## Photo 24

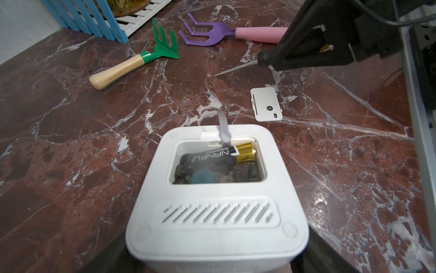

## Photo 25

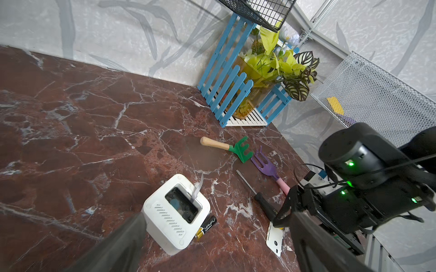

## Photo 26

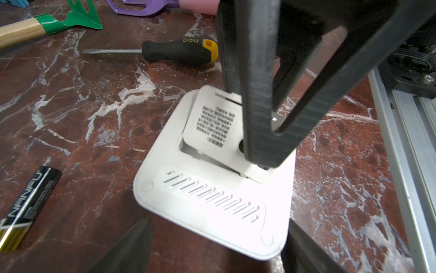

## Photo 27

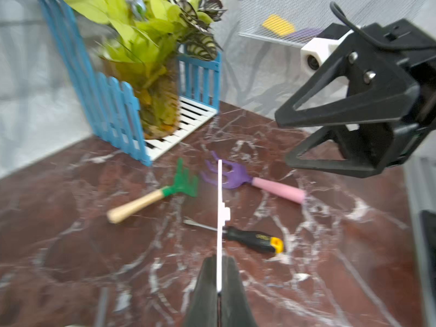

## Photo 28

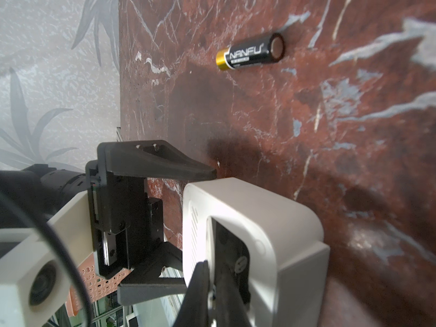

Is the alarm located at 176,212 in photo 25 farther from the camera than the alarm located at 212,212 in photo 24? Yes
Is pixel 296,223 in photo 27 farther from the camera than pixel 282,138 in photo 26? Yes
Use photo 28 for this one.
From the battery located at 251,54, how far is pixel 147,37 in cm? Roughly 26.7 cm
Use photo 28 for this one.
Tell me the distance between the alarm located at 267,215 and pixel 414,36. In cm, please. Roughly 8.1 cm
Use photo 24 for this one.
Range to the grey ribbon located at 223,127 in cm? Roughly 11.1 cm
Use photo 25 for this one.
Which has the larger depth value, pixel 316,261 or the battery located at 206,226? The battery located at 206,226
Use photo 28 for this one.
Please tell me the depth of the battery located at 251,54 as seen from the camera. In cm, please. Roughly 10.9 cm
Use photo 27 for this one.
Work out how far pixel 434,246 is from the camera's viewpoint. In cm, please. Roughly 30.5 cm
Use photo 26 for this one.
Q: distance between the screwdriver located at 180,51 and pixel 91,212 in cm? Roughly 16.3 cm
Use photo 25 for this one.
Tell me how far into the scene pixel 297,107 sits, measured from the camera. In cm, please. Roughly 77.2 cm
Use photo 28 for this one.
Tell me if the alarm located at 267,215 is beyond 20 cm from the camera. No
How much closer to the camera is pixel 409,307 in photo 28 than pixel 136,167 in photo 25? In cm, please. 21.2 cm
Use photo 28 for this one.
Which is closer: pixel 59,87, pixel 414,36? Pixel 414,36
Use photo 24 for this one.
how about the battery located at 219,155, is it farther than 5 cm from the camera Yes
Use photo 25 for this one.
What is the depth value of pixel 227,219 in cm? Roughly 31.1 cm
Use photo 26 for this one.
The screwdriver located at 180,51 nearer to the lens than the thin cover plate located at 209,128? No
